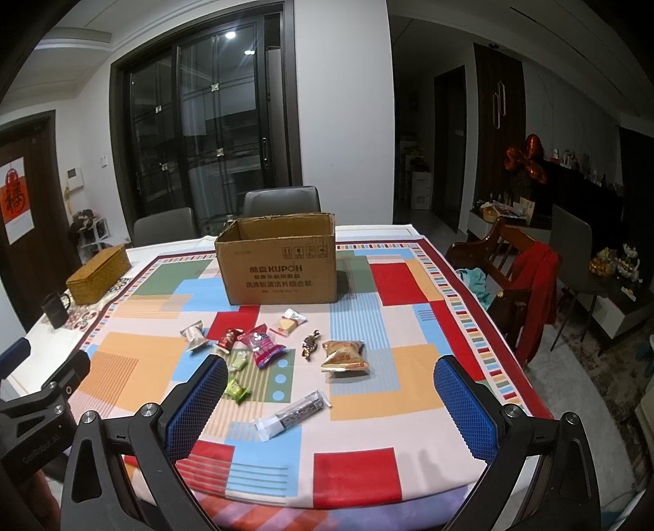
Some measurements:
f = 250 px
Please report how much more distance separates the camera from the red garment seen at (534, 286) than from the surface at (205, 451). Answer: 316 millimetres.
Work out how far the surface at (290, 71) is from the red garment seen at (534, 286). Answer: 1639 millimetres.
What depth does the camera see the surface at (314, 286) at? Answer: 488 millimetres.
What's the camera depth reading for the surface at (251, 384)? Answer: 346 millimetres.
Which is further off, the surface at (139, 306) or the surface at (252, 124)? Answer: The surface at (252, 124).
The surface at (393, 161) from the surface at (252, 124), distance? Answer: 961 millimetres.
